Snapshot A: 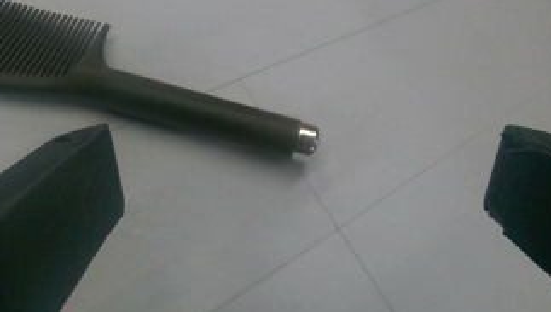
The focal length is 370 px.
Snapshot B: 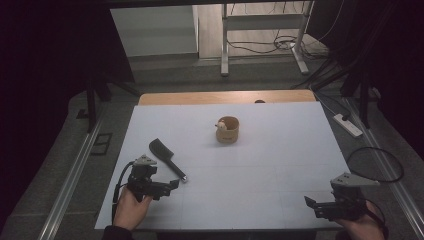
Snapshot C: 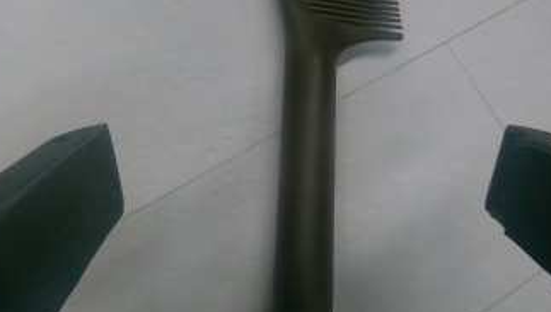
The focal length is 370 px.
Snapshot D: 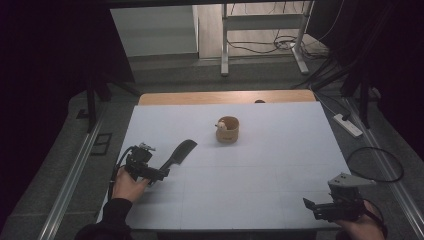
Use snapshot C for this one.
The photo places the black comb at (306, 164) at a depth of 126 mm.
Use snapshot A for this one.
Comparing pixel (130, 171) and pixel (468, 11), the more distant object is pixel (468, 11).
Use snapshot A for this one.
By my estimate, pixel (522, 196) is 77 mm from the camera.
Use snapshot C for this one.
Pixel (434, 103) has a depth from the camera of 145 mm.
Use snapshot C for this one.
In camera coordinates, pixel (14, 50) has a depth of 137 mm.
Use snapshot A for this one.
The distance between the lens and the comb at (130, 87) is 168 mm.
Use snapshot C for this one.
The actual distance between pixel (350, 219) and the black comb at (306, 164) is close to 27 mm.
